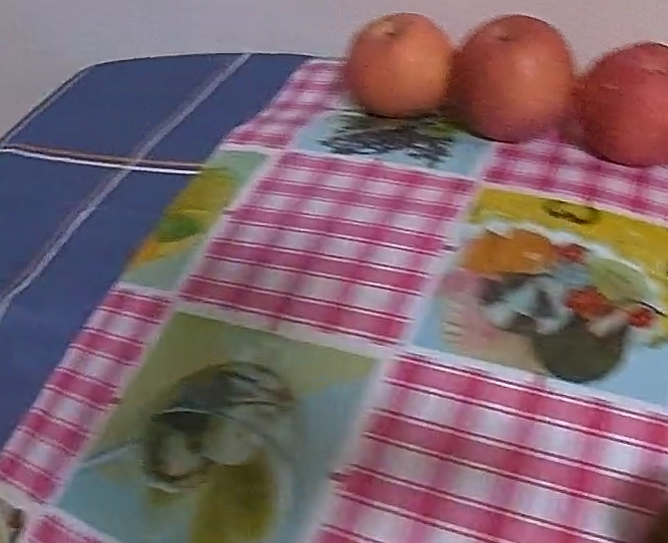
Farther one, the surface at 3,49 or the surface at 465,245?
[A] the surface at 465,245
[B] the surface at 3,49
B

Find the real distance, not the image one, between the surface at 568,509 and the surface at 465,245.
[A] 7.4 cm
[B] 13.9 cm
B

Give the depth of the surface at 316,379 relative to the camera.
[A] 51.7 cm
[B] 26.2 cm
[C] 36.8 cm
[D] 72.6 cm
B

